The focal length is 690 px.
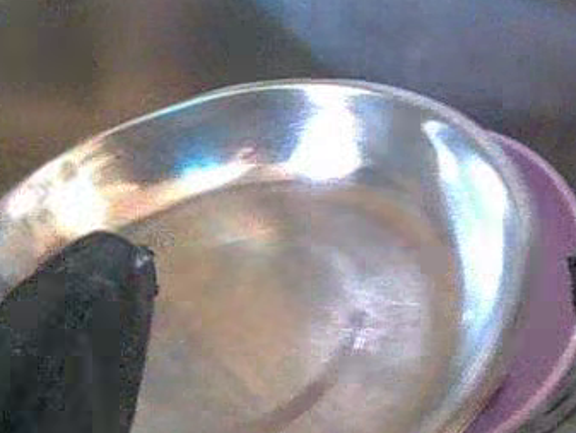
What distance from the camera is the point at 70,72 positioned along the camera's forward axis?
34.9cm

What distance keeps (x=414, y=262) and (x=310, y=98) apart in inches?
2.89

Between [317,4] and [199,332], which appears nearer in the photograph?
[199,332]

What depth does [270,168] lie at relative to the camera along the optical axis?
0.261m

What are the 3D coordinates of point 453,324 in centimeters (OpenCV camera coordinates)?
(4.6, 3.0, 19.1)

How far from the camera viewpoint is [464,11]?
0.333 m

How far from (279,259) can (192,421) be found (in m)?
0.065

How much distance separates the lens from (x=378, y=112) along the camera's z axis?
0.238 metres

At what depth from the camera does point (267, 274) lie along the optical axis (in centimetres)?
24.0

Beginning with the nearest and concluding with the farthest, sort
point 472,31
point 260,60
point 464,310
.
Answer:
point 464,310, point 472,31, point 260,60

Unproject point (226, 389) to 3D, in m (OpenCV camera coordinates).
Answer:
(-0.019, 0.053, 0.212)

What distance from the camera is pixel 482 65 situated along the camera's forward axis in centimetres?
34.2

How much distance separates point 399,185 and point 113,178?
10.1 cm

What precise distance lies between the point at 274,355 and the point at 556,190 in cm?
11.3

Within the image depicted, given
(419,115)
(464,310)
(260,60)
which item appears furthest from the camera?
(260,60)

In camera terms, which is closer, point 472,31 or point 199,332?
point 199,332

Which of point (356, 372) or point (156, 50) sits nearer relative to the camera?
point (356, 372)

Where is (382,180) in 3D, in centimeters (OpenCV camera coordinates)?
(3.3, -1.3, 23.9)

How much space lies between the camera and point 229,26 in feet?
1.226

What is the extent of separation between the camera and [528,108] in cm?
34.3

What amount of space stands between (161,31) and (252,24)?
0.049 m

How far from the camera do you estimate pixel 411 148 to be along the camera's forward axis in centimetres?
23.0
